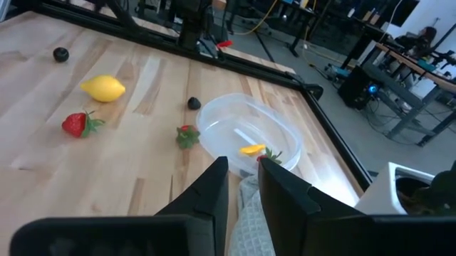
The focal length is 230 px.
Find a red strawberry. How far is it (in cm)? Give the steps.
Pixel: (78, 124)
Endpoints: (72, 113), (89, 131)
Apparent span = √((89 - 72)² + (131 - 113)²) = 25 px
Real span ≈ 3.0 cm
Depth = focal length · real span / apparent span = 230 · 3.0 / 25 = 27.6 cm
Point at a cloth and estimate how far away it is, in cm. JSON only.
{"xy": [251, 242], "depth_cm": 22.7}
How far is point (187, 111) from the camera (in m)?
0.43
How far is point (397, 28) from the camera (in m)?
3.50
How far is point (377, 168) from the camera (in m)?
2.29
